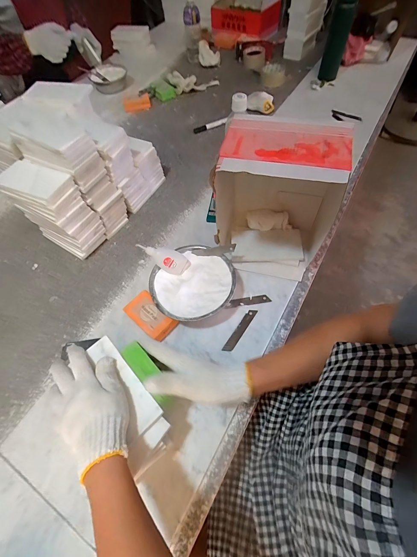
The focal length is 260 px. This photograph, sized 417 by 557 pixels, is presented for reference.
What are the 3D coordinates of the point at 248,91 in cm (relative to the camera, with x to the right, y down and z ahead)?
(15.2, -71.1, 98.4)

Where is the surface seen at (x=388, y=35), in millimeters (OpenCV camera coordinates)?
(714, -963, 1028)

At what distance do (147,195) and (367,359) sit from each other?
62.6 cm

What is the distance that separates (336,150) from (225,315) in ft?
1.073

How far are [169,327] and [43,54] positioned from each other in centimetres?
120.2

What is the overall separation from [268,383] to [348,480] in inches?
6.49

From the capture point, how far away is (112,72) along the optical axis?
41.76 inches

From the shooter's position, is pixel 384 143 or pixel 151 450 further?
pixel 384 143

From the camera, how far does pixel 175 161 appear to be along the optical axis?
787 mm

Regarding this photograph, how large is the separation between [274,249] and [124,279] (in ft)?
1.114

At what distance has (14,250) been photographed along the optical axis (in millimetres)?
659

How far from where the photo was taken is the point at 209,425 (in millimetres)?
415

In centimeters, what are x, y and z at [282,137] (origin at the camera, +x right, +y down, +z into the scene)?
(11.1, -21.2, 38.9)

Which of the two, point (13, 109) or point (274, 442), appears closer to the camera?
point (274, 442)

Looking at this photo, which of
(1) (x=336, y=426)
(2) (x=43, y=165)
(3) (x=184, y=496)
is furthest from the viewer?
(2) (x=43, y=165)

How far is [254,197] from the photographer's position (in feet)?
1.838

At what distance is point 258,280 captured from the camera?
1.787 feet

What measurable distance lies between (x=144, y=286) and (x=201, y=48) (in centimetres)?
114.9

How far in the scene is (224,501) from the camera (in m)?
0.473

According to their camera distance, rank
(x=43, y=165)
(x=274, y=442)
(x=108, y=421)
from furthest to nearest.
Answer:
(x=43, y=165) → (x=274, y=442) → (x=108, y=421)

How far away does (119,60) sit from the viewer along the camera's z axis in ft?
4.157

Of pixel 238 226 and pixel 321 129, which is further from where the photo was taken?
pixel 238 226

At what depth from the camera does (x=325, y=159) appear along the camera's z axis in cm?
35.1
